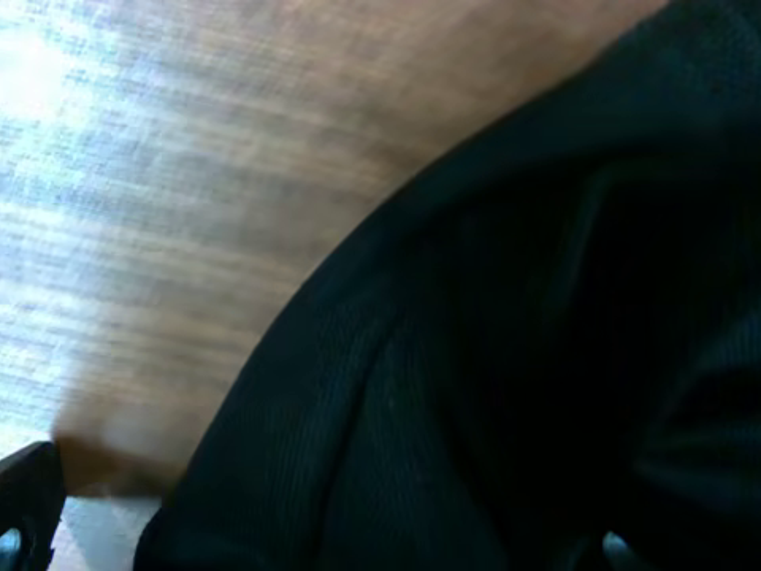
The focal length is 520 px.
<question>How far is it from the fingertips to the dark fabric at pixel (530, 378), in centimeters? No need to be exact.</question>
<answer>4</answer>
